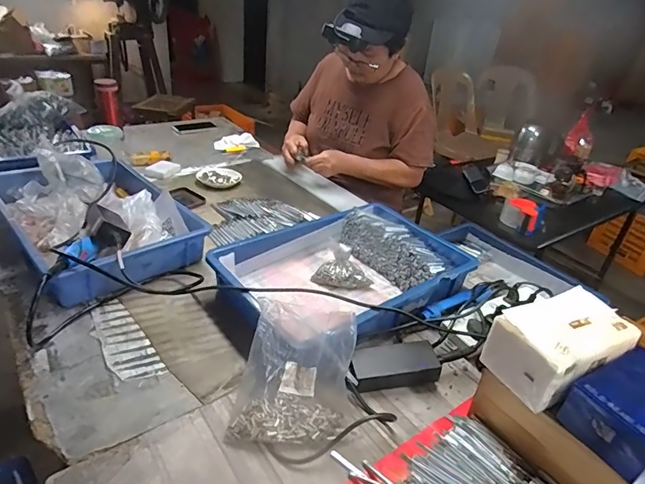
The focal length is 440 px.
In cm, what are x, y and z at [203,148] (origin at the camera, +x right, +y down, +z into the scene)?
(-36.5, -28.7, 134.3)

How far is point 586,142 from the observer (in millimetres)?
1710

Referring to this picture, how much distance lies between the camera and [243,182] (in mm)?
1180

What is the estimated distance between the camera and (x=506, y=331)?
524mm

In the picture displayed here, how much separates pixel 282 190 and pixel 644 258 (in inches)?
71.43

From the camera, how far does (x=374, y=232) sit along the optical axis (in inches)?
34.23

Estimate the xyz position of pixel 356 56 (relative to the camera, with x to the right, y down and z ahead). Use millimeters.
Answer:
(82, -448, 1060)

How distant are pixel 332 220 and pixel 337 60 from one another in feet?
1.822

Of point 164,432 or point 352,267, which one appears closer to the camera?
point 164,432

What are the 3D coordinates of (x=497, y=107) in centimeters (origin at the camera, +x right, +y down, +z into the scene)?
(106.4, -82.0, 266.2)

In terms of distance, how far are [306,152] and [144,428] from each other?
0.834 m

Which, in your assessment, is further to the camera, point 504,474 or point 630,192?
point 630,192

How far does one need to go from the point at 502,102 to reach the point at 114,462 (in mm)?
2756

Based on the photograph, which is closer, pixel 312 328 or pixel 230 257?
pixel 312 328

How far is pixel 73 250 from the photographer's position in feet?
2.316

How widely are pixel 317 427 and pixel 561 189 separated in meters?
1.370

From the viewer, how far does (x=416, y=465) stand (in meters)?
0.502

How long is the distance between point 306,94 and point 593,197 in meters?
1.162

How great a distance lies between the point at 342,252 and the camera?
0.832m

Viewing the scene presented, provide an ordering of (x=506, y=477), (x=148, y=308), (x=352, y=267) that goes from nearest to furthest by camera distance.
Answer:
(x=506, y=477), (x=148, y=308), (x=352, y=267)

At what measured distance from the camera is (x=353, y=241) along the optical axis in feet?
3.047

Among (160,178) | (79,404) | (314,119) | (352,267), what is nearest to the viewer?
(79,404)

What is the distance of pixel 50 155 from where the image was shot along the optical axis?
84.9 centimetres
